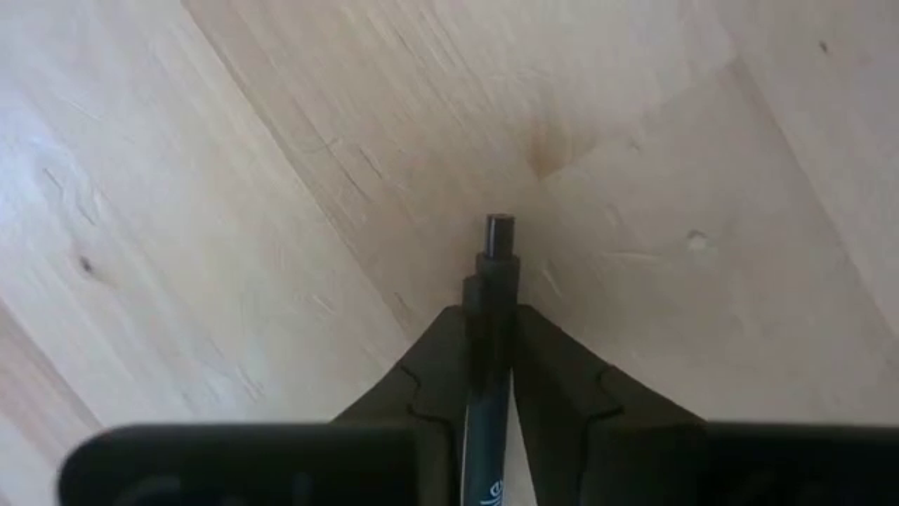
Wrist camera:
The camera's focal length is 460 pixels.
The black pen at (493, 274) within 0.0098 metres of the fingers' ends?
No
